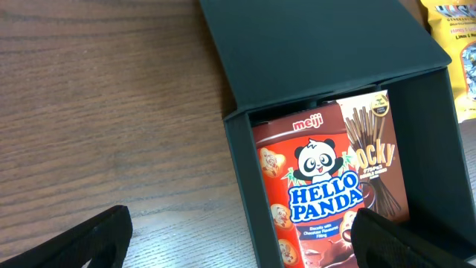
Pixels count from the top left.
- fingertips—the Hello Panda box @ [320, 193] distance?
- about 10.3 cm
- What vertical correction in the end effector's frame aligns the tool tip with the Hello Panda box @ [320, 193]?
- down 4.6 cm
